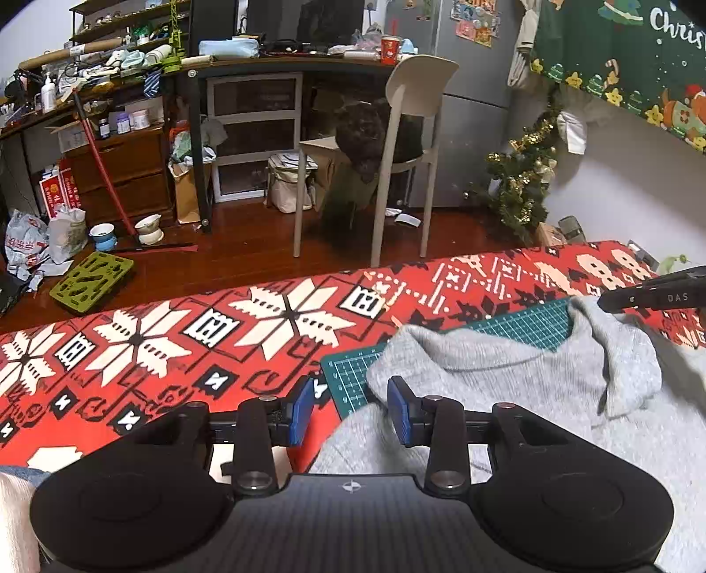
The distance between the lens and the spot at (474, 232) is 1.49 m.
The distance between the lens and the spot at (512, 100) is 1.25 m.
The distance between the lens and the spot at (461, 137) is 1.35 m.
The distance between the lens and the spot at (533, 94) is 1.12 m.
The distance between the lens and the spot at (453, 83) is 1.15 m.
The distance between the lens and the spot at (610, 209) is 1.01 m.
